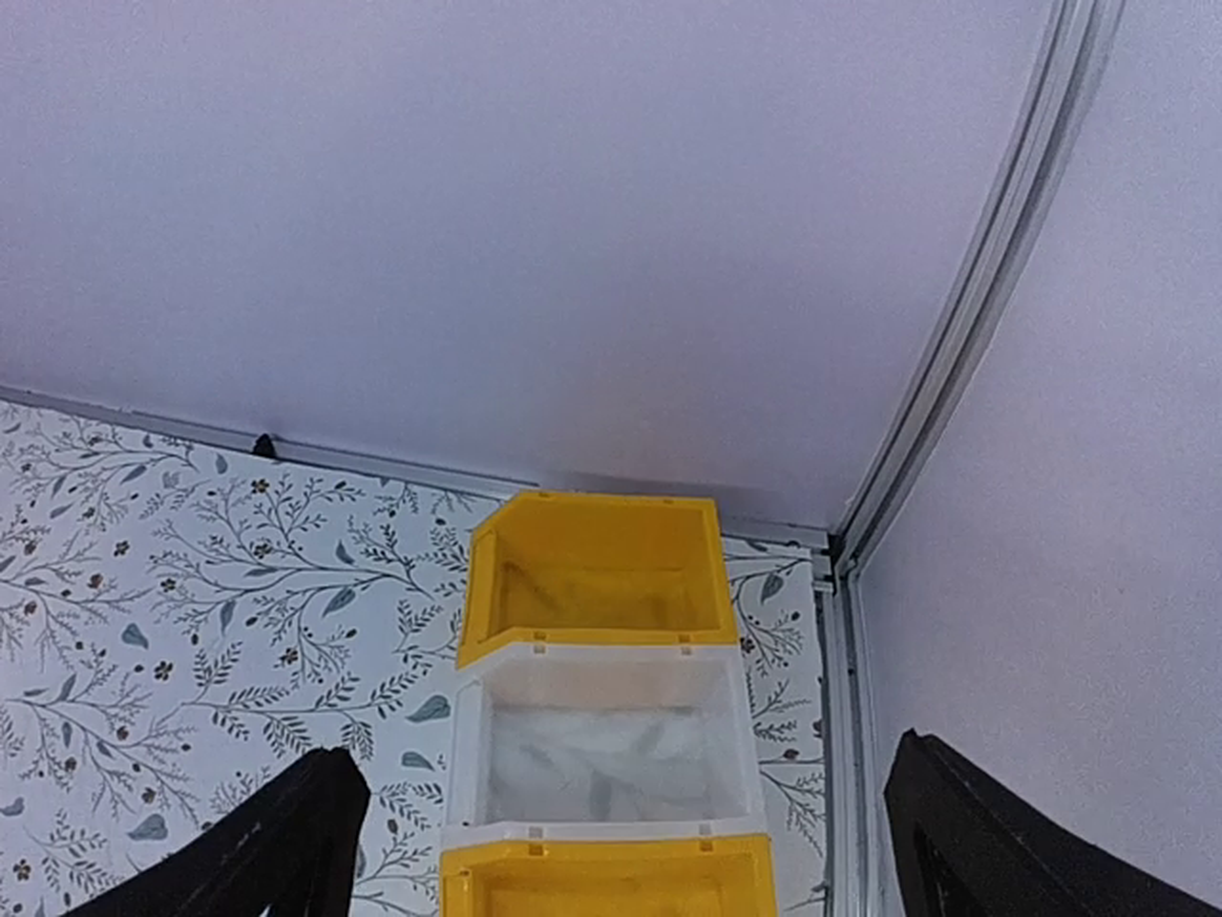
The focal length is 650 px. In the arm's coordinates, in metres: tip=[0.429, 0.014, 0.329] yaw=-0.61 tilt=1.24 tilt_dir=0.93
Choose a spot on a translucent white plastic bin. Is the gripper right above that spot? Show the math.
Translucent white plastic bin: pixel (583, 744)
Going straight down, the gripper lands: below the picture
Error right in the picture ≈ 0.008 m
Error up in the picture ≈ 0.126 m
Picture right, in the arm's axes = (cos(yaw), sin(yaw)) = (cos(-0.61), sin(-0.61)) = (0.820, -0.573)
Picture up, in the arm's axes = (-sin(yaw), cos(yaw)) = (0.573, 0.820)
Move = error right · picture right + error up · picture up = 0.008 · (0.820, -0.573) + 0.126 · (0.573, 0.820) = (0.079, 0.099) m
Target = tip + move = (0.429, 0.014) + (0.079, 0.099) = (0.508, 0.113) m
Length of the move = √(0.079² + 0.099²) = 0.127 m
Lined up (within 0.02 m)? 0.127 ≥ 0.02, so no
